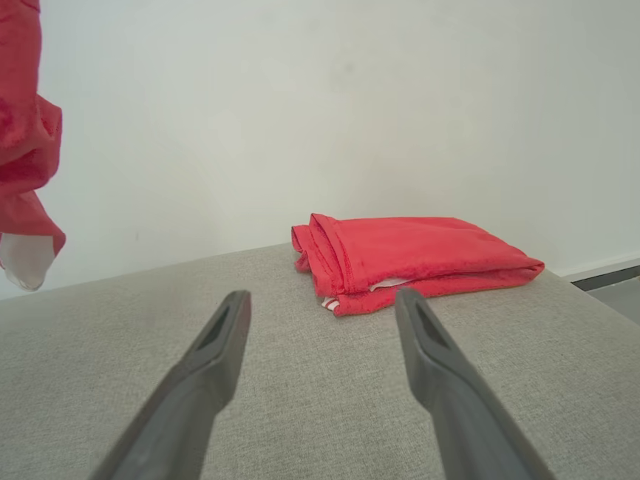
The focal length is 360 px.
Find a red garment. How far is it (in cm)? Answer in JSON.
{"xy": [366, 256], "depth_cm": 33.8}
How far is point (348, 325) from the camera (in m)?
0.296
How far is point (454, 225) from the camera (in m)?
0.415
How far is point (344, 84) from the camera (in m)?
0.557
